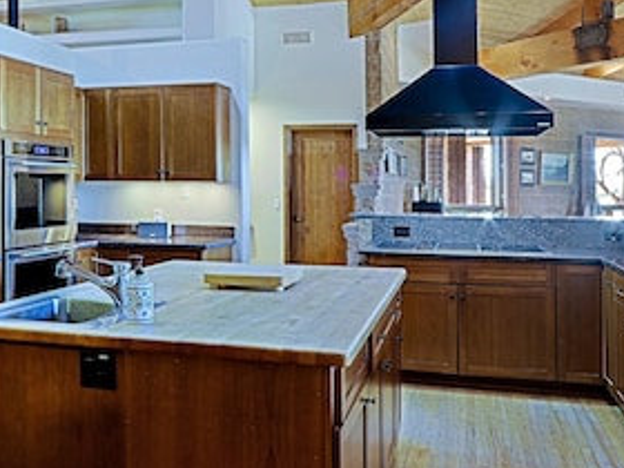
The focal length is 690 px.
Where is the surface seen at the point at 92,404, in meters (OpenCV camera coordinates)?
(-0.65, 0.50, 2.08)

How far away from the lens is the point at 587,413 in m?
4.17

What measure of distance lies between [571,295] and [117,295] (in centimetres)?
304

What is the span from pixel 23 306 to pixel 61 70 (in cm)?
341

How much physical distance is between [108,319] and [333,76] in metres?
5.69

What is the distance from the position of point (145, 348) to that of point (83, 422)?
32cm

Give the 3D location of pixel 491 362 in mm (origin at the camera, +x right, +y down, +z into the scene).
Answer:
(1137, 799, 4525)

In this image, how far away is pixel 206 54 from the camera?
616 cm

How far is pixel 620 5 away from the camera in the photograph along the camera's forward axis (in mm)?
9358

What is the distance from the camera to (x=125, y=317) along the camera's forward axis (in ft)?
7.40

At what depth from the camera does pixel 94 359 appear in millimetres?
2073

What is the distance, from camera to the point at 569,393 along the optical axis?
4.50 meters

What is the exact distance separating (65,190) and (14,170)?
2.20 ft

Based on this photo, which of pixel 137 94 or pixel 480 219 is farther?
pixel 137 94

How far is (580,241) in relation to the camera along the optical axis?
4787 mm

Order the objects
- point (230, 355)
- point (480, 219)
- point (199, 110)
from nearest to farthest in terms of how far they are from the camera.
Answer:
point (230, 355), point (480, 219), point (199, 110)

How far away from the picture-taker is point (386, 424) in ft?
9.57

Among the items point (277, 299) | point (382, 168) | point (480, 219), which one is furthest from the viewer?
point (382, 168)

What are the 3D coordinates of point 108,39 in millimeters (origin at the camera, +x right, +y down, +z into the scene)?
(-2024, -1938, 6610)

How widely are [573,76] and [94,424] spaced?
1015 cm

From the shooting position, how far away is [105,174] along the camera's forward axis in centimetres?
637

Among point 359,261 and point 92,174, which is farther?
point 92,174

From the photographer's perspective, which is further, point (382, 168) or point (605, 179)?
point (605, 179)
